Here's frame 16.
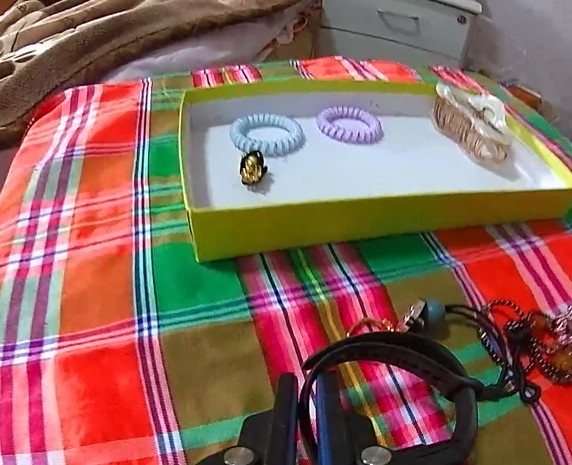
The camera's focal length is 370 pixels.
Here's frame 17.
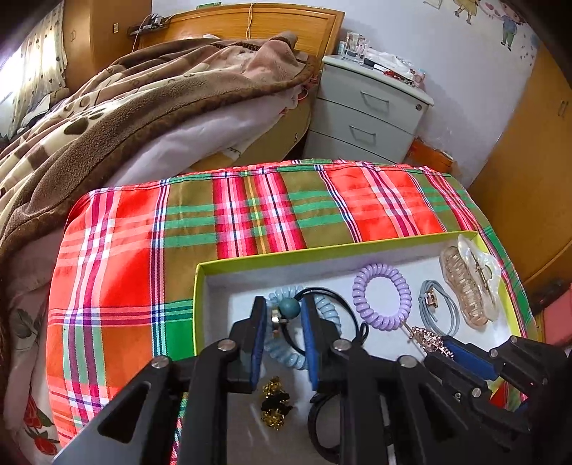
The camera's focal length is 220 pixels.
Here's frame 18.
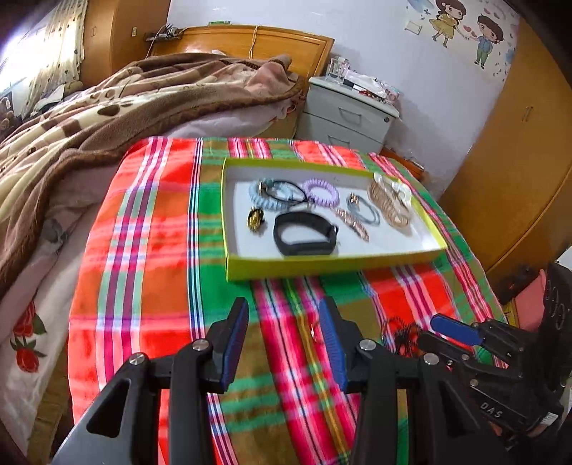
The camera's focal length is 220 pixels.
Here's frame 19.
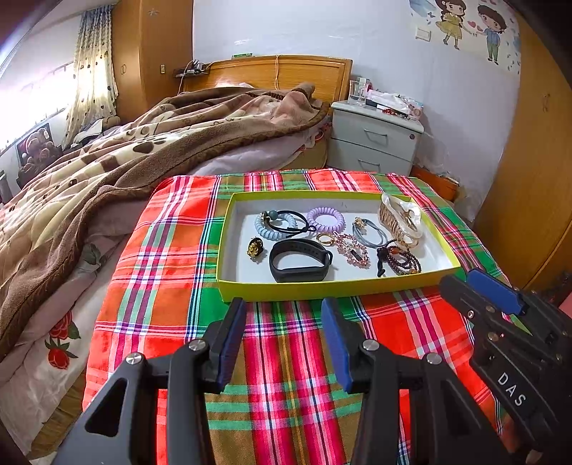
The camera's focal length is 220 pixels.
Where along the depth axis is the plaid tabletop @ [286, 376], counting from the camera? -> 15.7 centimeters.
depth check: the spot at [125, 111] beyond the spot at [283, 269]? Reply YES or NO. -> YES.
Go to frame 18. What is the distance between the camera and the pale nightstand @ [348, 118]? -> 78.1 centimeters.
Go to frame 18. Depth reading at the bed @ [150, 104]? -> 35.0 centimeters.
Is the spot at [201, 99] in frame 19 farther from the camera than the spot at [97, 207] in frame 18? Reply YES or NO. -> YES.
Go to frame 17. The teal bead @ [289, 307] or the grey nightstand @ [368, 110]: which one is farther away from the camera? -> The grey nightstand.
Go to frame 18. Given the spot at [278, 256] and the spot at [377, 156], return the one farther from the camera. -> The spot at [377, 156].
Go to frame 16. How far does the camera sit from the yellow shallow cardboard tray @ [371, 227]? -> 19.6 centimeters.
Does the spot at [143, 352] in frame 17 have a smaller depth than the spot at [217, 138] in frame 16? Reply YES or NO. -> YES.
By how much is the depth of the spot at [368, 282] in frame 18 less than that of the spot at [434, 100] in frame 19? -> 61.8 centimeters.
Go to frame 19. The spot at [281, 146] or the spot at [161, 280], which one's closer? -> The spot at [161, 280].
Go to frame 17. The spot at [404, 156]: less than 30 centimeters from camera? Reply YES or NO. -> NO.
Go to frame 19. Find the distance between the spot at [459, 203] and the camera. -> 108.1 centimeters.
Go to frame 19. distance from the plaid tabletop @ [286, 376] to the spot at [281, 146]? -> 64.8 centimeters.
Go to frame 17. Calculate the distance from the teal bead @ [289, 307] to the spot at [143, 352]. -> 9.9 centimeters.
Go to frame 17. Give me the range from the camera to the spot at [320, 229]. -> 17.8 centimeters.
